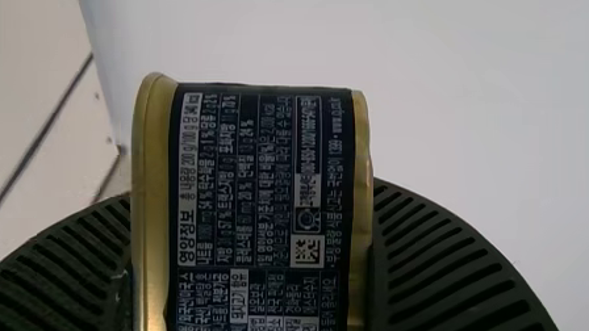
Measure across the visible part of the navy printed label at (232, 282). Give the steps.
True size: about 3.4 cm
Opposite edges: (170, 282), (346, 284)
Apparent size = sqrt((346 - 170)^2 + (284 - 282)^2) = 176 px
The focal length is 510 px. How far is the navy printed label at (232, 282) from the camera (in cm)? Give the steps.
Depth = focal length * true size / apparent size = 510 * 3.4 / 176 = 9.9 cm
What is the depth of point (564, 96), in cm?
70.6
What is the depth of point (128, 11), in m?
0.755
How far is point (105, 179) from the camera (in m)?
1.024
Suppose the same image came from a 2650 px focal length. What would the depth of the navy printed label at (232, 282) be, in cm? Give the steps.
Depth = focal length * true size / apparent size = 2650 * 3.4 / 176 = 51.2 cm
